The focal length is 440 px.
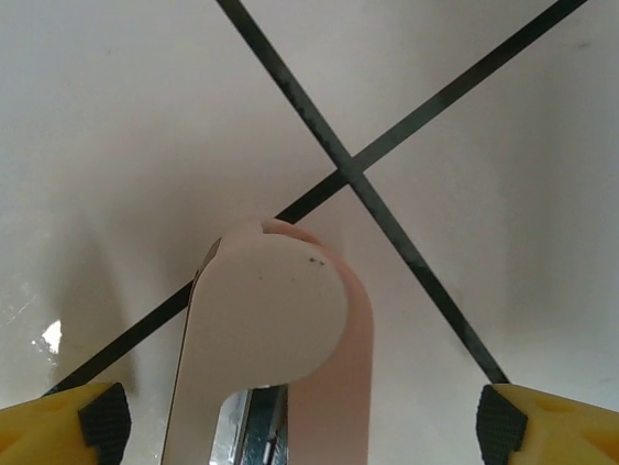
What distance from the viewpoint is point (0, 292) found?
0.091 metres

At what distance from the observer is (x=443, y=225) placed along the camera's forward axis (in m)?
0.101

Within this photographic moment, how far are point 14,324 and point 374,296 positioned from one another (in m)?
0.081

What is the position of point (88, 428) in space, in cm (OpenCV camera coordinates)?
(-4.0, 3.6, 7.6)

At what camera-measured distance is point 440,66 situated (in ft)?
0.316

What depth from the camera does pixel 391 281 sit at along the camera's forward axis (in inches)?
4.00

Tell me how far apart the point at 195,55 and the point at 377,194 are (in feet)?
0.160

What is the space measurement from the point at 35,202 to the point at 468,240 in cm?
9.6

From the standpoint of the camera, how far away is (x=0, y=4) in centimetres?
8.4

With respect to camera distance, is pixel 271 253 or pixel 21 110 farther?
pixel 21 110

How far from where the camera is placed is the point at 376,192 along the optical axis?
0.323 feet

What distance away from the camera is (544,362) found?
0.109 metres

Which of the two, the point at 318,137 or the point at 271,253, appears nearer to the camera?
the point at 271,253

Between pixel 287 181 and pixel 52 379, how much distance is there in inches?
2.74

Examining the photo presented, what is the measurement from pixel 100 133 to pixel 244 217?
3.5 cm

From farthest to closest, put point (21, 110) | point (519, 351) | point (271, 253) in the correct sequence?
point (519, 351) → point (21, 110) → point (271, 253)

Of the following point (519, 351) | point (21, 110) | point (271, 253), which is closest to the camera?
point (271, 253)

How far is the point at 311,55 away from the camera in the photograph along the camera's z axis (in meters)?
0.093

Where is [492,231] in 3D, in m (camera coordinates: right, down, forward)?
(0.043, 0.000, 0.103)

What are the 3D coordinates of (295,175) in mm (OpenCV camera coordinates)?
(-3, -12, 96)

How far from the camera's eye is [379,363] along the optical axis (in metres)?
0.104

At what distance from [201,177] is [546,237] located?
0.082 metres
